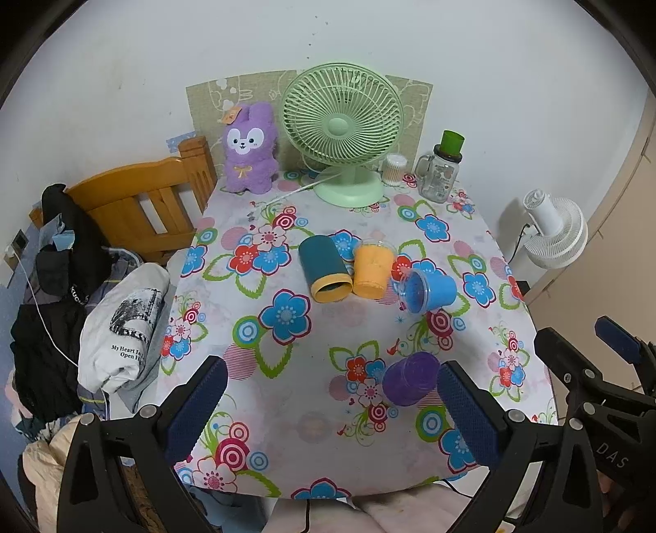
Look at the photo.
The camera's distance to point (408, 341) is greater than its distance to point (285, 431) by 8.2 cm.
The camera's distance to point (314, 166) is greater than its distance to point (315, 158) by 17.7 cm.
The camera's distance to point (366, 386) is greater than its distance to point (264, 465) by 7.3 cm.
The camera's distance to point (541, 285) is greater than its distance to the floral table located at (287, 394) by 78.3 cm.
